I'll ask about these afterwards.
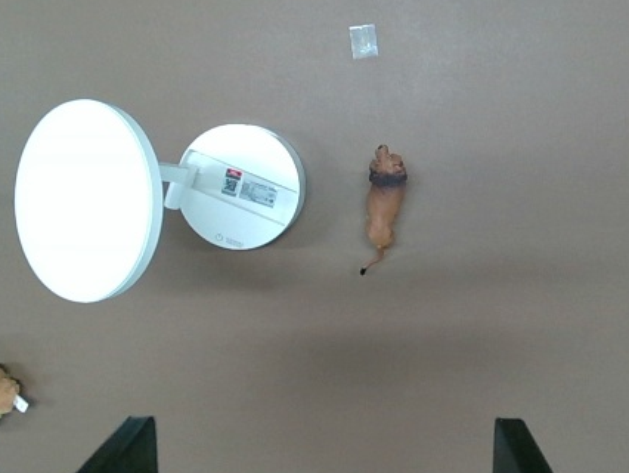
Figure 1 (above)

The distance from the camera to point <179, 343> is 607 millimeters.
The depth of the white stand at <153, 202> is 317 millimeters.
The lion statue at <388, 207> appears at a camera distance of 502 millimeters.
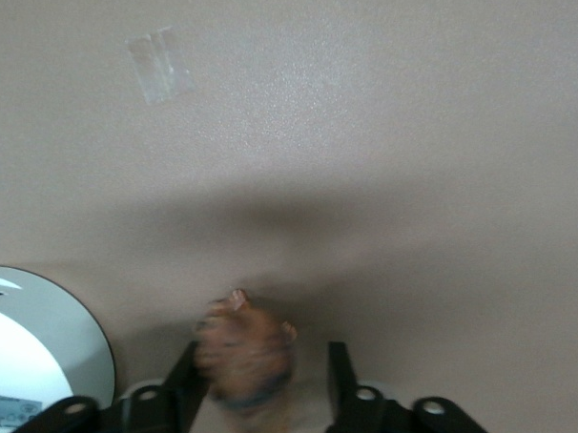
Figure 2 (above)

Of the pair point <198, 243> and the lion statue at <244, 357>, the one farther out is point <198, 243>.
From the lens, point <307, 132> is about 178 millimeters away.
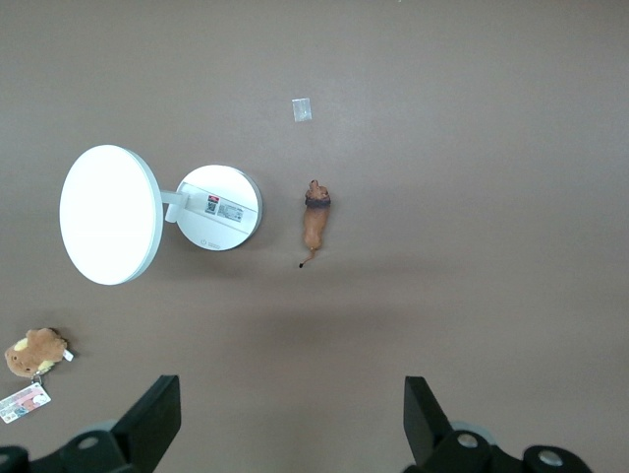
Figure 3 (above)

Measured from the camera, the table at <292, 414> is 600 millimeters away.
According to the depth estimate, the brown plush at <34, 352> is 562 millimeters from the camera.
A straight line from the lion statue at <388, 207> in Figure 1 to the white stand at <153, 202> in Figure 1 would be 239 millimeters long.
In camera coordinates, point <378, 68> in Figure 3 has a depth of 520 millimeters.
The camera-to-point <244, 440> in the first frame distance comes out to 614 millimeters.
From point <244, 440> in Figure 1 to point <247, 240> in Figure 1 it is 222 millimeters.
